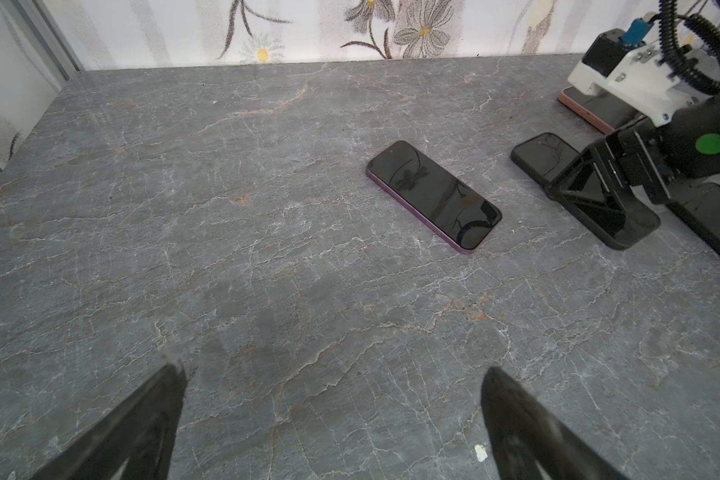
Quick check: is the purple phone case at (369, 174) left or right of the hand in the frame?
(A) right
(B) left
A
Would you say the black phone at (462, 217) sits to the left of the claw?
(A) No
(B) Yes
A
